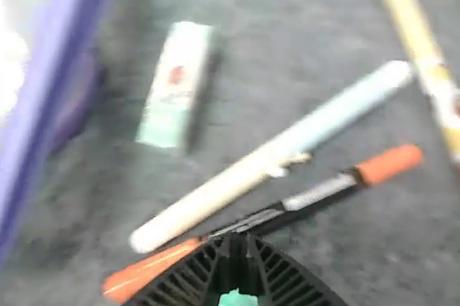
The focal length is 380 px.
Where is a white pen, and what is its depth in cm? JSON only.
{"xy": [271, 160], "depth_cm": 16.3}
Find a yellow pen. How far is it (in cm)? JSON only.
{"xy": [440, 97], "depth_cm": 16.6}
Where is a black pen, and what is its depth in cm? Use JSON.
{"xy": [317, 193], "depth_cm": 15.8}
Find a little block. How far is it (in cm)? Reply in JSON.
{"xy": [173, 84], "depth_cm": 16.5}
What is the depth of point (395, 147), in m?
0.169
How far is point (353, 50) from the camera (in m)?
0.183
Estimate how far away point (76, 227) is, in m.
0.169
